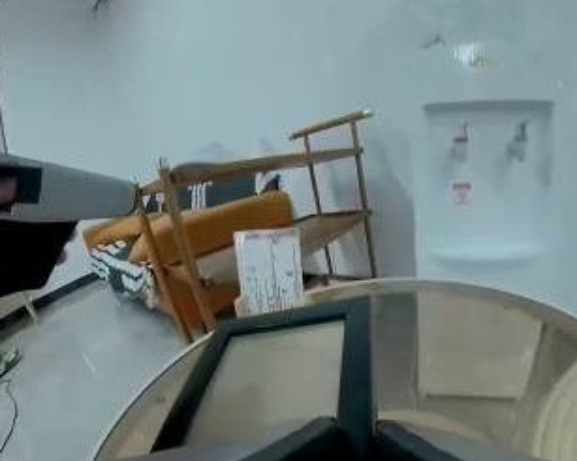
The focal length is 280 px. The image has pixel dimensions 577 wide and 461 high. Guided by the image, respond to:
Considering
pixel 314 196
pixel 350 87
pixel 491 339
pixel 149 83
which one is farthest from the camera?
pixel 149 83

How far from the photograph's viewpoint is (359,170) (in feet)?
3.314

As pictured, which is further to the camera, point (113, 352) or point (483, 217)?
point (113, 352)

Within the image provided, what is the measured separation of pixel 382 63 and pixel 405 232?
2.083ft

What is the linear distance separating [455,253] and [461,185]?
14.1 cm

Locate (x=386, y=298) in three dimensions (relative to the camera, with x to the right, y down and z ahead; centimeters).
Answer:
(16.2, 11.1, 44.2)

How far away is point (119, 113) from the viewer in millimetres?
2621

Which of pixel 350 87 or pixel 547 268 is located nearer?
pixel 547 268

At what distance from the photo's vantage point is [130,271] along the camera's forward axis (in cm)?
127.6

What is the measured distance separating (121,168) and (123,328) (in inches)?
75.49

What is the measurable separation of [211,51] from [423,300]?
5.603 ft

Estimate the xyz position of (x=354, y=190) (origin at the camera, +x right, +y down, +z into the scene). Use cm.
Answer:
(27.0, -17.1, 117.7)

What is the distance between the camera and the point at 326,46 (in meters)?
1.062

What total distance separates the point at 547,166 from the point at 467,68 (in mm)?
235

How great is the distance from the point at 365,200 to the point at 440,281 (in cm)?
65.2

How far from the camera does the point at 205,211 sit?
1176 mm

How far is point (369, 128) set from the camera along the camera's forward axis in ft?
3.434

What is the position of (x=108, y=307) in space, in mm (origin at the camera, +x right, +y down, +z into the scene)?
(-1388, 524, 2008)

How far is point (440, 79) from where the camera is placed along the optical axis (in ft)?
1.492

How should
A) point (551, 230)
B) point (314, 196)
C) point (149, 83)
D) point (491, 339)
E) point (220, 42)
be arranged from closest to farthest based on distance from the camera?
point (491, 339), point (551, 230), point (314, 196), point (220, 42), point (149, 83)

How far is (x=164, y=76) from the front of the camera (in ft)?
6.297

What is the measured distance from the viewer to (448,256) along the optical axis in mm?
515

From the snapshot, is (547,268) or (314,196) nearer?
(547,268)
